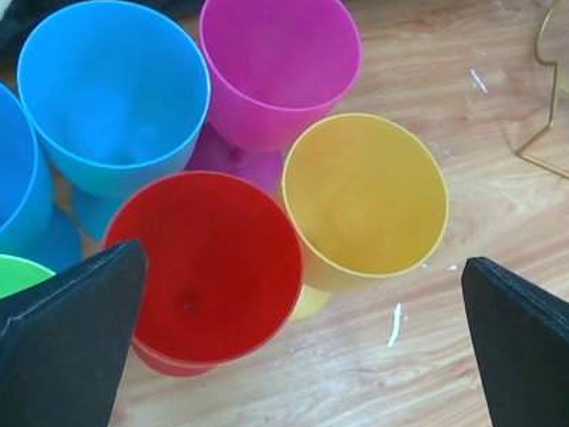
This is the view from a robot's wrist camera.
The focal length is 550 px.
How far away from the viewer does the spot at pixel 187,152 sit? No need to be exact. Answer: The camera is 26 cm from the spot at pixel 187,152.
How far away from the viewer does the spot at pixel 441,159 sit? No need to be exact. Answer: The camera is 47 cm from the spot at pixel 441,159.
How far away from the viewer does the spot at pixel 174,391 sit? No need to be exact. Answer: The camera is 37 cm from the spot at pixel 174,391.
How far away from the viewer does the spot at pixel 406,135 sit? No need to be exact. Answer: The camera is 27 cm from the spot at pixel 406,135.
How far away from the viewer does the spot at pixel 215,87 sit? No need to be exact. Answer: The camera is 27 cm from the spot at pixel 215,87.
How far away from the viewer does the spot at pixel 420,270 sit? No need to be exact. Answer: The camera is 44 cm from the spot at pixel 420,270.
